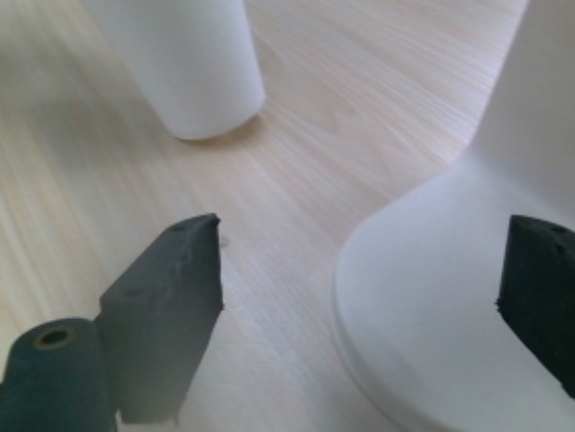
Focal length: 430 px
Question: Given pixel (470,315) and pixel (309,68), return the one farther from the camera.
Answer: pixel (309,68)

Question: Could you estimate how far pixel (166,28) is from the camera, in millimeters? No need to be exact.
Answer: 196

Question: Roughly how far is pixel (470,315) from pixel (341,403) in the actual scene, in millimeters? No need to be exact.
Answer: 53

